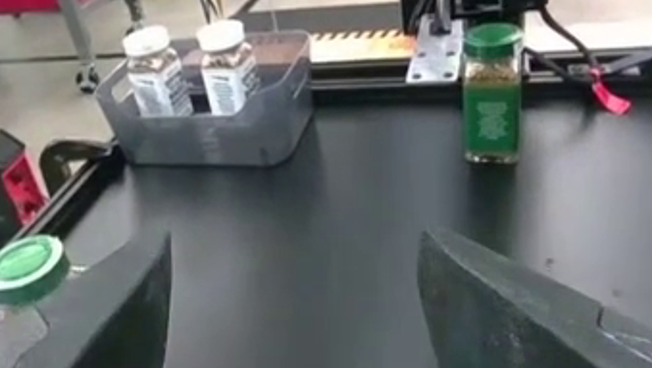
The overall length of the green-lidded jar at (493, 49) works out to 11 centimetres.
